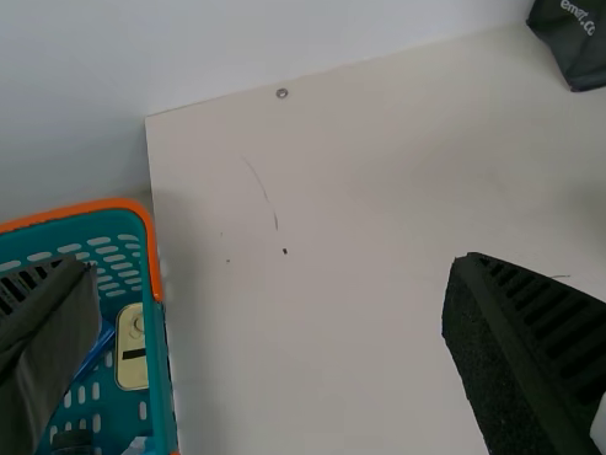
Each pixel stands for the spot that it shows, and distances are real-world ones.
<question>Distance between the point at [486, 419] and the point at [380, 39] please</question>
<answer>21.4 in</answer>
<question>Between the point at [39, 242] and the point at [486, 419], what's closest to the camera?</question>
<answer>the point at [486, 419]</answer>
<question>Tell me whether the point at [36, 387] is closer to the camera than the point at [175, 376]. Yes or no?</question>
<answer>yes</answer>
